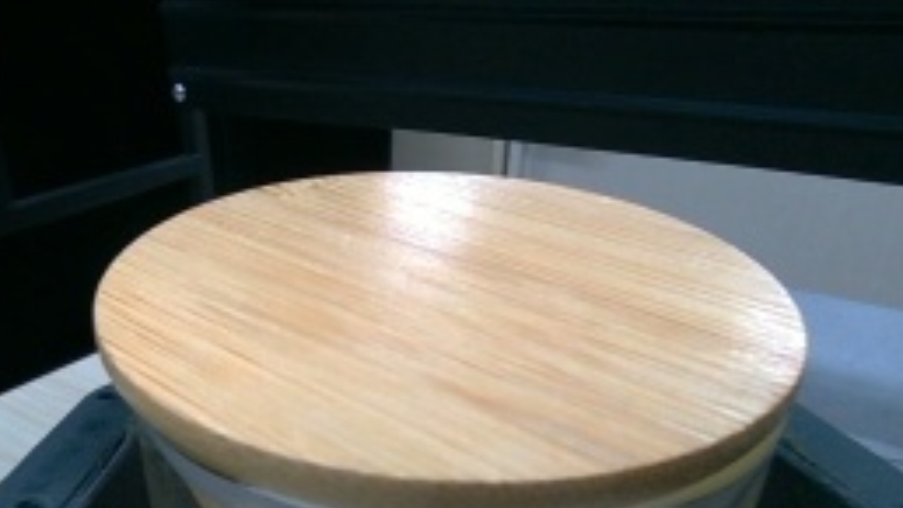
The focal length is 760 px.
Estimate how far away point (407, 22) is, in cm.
31.3
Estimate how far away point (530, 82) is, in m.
0.30
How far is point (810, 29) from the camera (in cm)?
24.2
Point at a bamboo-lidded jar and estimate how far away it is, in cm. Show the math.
Position in the image: (456, 369)
Endpoints: (148, 479), (761, 479)
Size in the image = 761 - 148 = 613 px
Physical size ≈ 5.1 cm
Depth = focal length · physical size / size in the image = 760 · 5.1 / 613 = 6.3 cm
